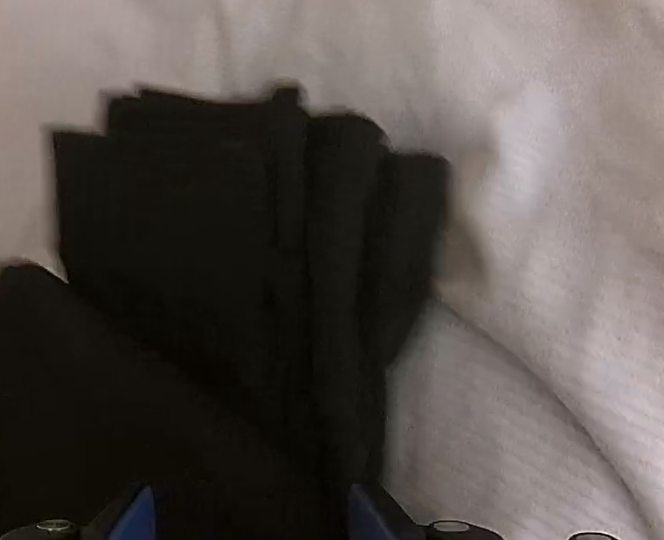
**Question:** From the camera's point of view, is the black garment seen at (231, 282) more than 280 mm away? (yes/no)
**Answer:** no

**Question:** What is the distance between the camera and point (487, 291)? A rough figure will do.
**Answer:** Looking through the camera, point (487, 291) is about 199 mm away.

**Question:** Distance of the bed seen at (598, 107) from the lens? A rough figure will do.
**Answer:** The depth at the bed seen at (598, 107) is 189 mm.

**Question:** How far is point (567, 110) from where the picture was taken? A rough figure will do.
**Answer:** The distance from the camera to point (567, 110) comes out to 195 mm.

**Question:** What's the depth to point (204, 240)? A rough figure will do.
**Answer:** The range from the camera to point (204, 240) is 205 mm.

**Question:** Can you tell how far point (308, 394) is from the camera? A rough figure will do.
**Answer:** The distance between the lens and point (308, 394) is 182 mm.

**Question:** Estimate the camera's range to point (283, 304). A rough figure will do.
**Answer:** The range from the camera to point (283, 304) is 192 mm.

